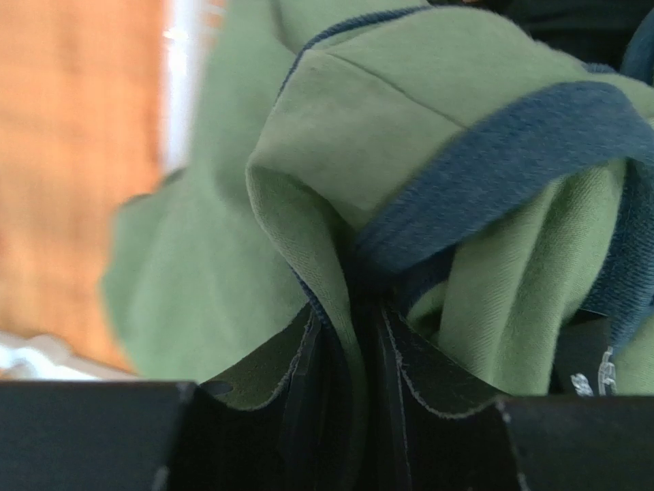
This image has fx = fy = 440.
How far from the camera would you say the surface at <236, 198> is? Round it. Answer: Roughly 19 cm
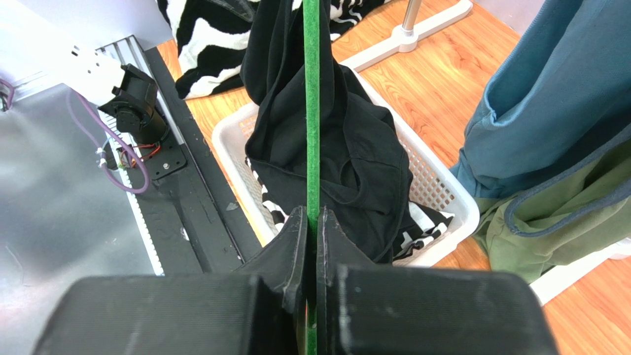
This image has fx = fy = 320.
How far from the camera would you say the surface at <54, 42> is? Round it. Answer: Roughly 41 cm
